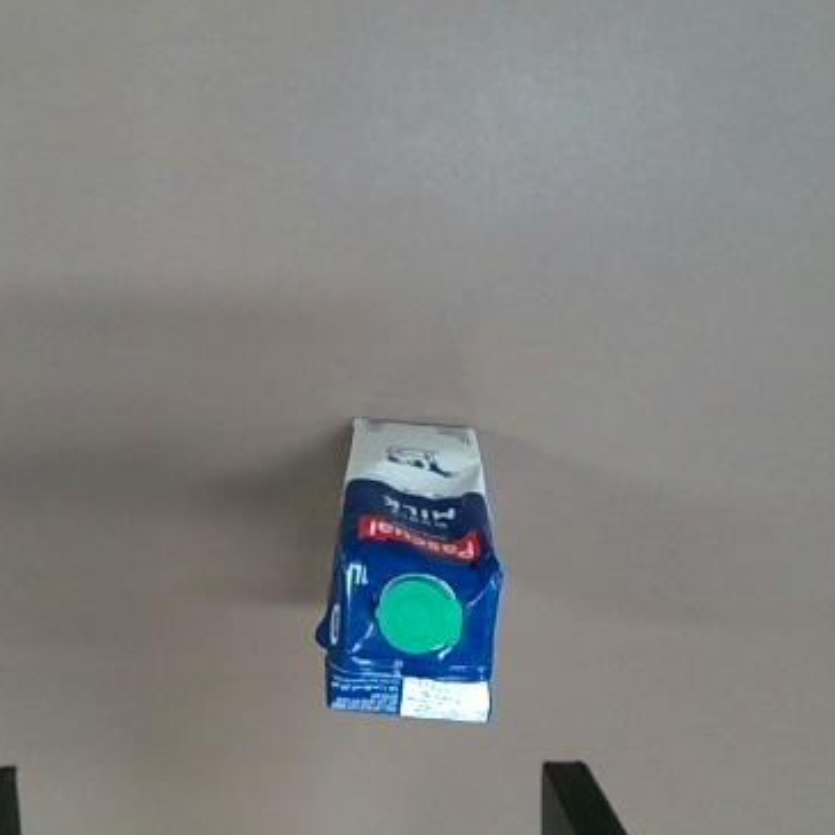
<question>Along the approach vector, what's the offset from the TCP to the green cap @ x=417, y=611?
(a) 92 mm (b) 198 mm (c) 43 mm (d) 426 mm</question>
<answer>b</answer>
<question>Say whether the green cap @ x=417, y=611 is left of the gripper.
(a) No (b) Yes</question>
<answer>a</answer>
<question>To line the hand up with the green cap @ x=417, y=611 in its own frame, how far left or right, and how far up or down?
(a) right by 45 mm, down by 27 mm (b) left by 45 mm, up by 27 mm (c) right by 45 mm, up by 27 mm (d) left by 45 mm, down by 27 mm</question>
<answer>a</answer>
